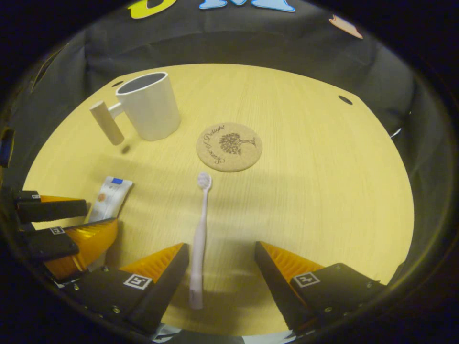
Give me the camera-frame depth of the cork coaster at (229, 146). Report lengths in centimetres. 21.5
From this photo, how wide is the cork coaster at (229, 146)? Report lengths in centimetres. 9.3
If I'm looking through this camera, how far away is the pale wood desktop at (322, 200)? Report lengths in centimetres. 17.0
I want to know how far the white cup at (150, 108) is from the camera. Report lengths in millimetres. 167
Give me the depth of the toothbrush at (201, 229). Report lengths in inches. 6.4
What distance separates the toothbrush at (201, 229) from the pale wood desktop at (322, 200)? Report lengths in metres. 0.156
